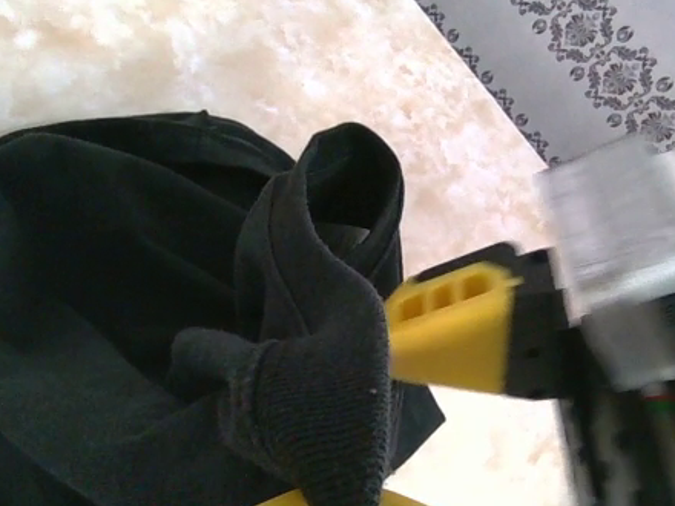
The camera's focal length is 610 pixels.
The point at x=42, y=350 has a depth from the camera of 27.2 cm.
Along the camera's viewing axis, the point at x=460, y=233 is 49.9 cm out.
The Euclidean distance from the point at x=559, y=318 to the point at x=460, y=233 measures 30.2 cm.
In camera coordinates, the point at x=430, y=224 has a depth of 48.7 cm.
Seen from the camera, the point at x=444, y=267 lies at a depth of 21.7 cm.
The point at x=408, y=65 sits 55.9 cm from the camera.
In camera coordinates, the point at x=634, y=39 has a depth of 56.2 cm.
